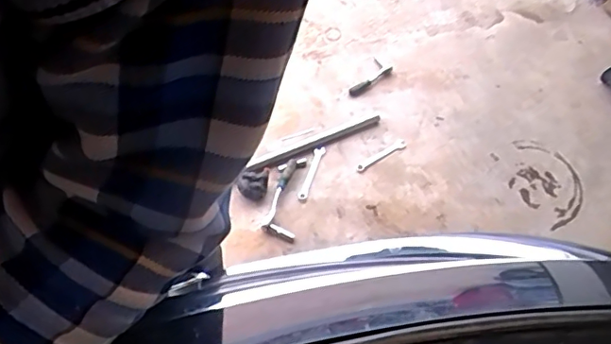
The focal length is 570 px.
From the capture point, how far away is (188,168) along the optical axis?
27.2cm

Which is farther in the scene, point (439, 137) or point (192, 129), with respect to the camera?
point (439, 137)

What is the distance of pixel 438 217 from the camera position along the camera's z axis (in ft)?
4.552

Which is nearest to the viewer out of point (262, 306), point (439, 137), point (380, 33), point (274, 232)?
point (262, 306)

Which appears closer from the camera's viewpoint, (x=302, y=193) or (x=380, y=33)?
(x=302, y=193)

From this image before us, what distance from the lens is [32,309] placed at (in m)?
0.277

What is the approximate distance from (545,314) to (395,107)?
1.114 metres

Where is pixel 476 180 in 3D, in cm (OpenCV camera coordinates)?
(44.1, 2.3, 146.3)

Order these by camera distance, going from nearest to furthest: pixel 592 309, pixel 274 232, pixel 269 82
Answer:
pixel 269 82
pixel 592 309
pixel 274 232

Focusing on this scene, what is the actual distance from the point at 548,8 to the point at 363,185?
102.4 centimetres

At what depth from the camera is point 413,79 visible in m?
1.603

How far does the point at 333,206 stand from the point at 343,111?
29.3cm

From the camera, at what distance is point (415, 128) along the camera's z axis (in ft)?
5.025

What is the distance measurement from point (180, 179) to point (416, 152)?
1301 mm

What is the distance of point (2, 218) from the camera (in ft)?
0.975

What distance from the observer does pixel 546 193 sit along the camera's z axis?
146.9 centimetres

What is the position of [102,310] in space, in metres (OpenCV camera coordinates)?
(-0.106, 0.072, 0.296)

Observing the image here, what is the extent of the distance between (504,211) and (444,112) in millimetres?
337

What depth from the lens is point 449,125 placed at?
155.8 centimetres

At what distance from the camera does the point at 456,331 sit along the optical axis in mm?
478

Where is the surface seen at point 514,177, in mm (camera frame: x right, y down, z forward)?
(538, 13, 1460)

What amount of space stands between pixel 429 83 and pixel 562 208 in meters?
0.502

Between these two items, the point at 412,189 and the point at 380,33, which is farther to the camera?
the point at 380,33
